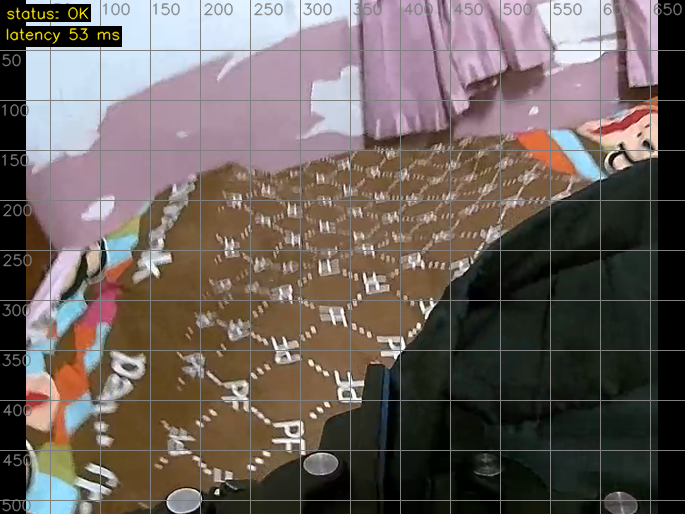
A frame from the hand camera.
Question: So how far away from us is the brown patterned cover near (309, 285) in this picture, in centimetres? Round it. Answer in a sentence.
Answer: The brown patterned cover near (309, 285) sits about 48 cm away.

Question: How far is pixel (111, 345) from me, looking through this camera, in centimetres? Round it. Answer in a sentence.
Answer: I'd estimate 54 cm.

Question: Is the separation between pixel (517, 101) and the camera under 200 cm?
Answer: Yes.

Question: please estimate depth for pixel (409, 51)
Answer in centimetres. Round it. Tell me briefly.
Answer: Approximately 85 cm.

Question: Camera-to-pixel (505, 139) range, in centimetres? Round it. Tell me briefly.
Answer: Somewhere near 80 cm.

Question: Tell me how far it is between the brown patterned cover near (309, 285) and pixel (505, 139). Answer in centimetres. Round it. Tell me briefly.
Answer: Looks like 55 cm.

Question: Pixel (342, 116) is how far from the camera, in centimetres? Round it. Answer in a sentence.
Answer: The camera is 98 cm from pixel (342, 116).

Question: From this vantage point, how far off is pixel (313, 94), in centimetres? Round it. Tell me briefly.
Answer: 94 cm, roughly.

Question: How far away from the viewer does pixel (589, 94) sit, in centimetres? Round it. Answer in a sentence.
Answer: The camera is 96 cm from pixel (589, 94).

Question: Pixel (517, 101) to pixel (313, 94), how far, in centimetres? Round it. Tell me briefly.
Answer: Best guess: 50 cm.

